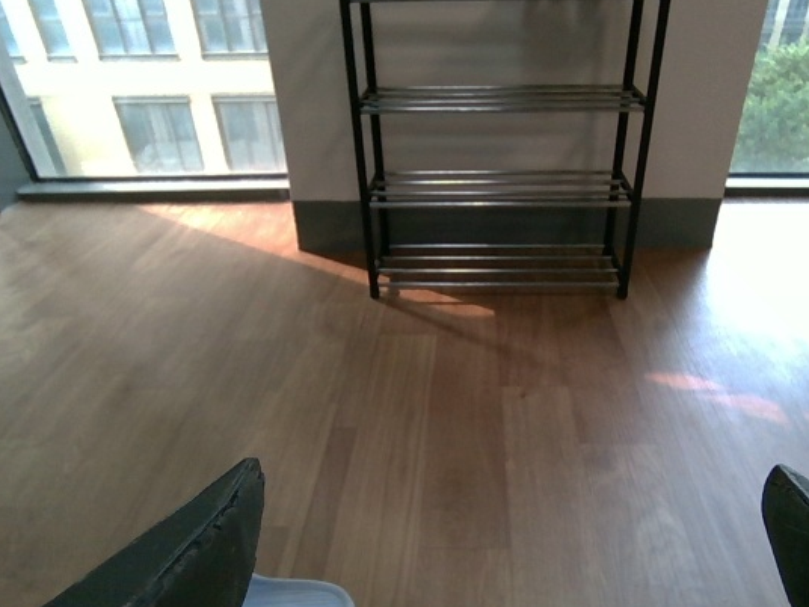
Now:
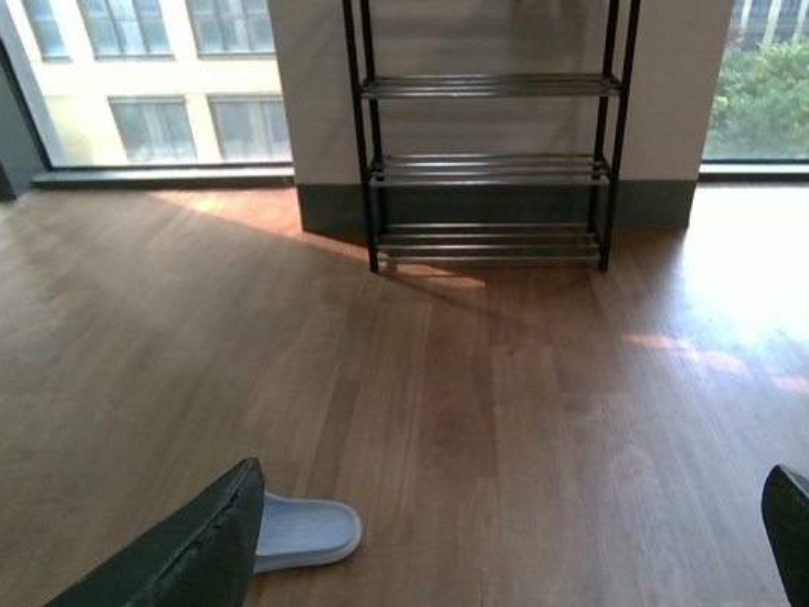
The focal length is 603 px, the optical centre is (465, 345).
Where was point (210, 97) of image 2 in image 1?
[215, 97]
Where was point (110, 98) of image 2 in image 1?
[115, 98]
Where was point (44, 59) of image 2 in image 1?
[49, 59]
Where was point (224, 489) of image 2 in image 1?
on the gripper
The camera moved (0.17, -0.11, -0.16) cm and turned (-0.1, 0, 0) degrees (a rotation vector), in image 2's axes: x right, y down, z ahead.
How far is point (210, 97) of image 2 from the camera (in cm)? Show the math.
In image 1: (215, 97)
Lens distortion: small
Without the rotation = (215, 97) rotated by (0.1, 0, 0) degrees = (215, 96)
Parallax in x = 215 - 210 = 5 px, too small to triangulate
Depth by eye: about 161.9 cm
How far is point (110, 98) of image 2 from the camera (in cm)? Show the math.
In image 1: (115, 98)
Lens distortion: small
Without the rotation = (115, 98) rotated by (0.1, 0, 0) degrees = (115, 97)
Parallax in x = 115 - 110 = 5 px, too small to triangulate
Depth by eye: about 162.0 cm
